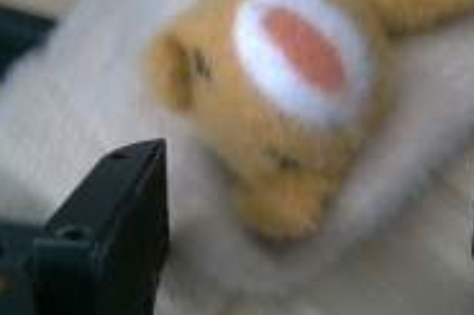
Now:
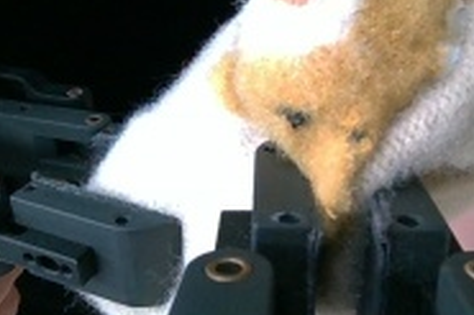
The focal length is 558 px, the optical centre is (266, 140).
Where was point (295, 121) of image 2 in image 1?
moved
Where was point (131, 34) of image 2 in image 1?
out of view
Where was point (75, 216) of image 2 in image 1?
moved
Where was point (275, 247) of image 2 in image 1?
on the gripper
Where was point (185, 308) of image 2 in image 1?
on the gripper
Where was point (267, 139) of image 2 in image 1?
moved
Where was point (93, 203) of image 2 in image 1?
moved
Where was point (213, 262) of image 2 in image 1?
on the gripper
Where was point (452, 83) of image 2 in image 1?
moved
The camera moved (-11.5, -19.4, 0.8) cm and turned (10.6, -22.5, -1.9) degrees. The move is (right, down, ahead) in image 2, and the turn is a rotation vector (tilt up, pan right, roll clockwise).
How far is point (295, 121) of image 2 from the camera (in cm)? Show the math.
Match in image 1: it moved, so can't triangulate
Depth ≈ 9.5 cm
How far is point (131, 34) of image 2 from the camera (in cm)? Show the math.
Match in image 1: out of view, so can't triangulate
Depth ≈ 84.8 cm
